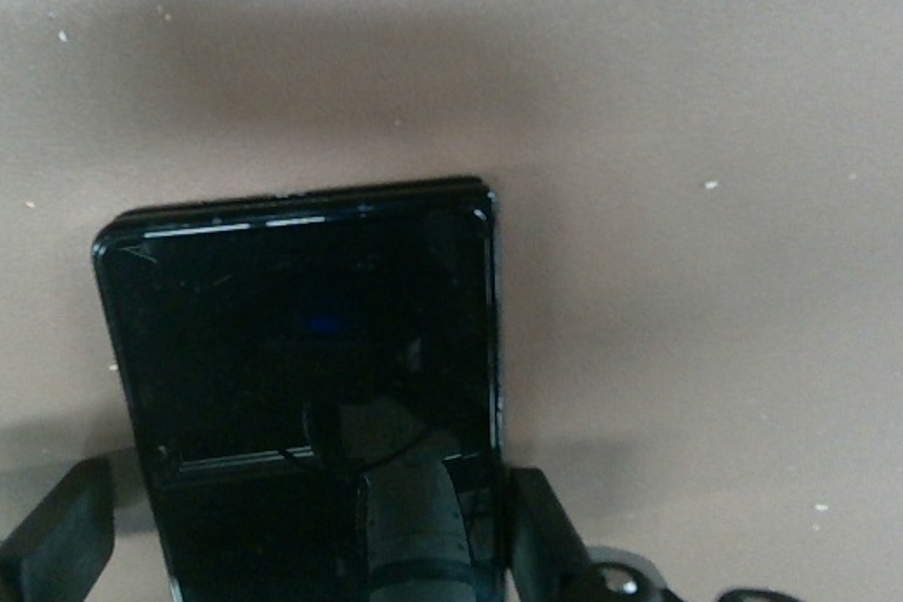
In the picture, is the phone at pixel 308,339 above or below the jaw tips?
above
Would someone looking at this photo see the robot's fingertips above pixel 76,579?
yes
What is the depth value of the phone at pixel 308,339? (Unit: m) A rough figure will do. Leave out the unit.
0.13
